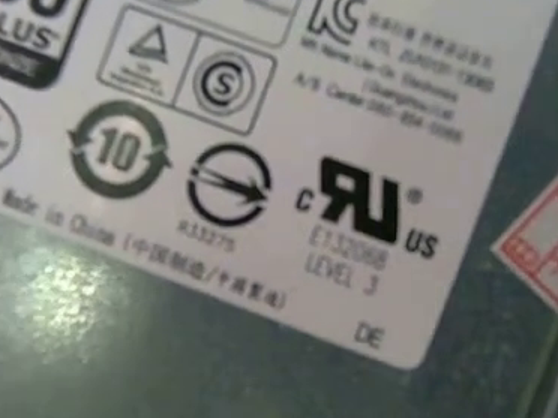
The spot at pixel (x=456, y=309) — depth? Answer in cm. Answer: 3.9 centimeters
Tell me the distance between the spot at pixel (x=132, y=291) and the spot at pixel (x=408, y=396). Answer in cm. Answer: 2.0 centimeters
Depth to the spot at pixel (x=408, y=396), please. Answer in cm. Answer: 3.9 centimeters
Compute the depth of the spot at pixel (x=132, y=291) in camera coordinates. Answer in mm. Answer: 42 millimeters
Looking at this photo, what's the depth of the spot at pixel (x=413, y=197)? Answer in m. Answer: 0.040 meters
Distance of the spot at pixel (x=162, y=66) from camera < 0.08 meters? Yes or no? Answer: Yes
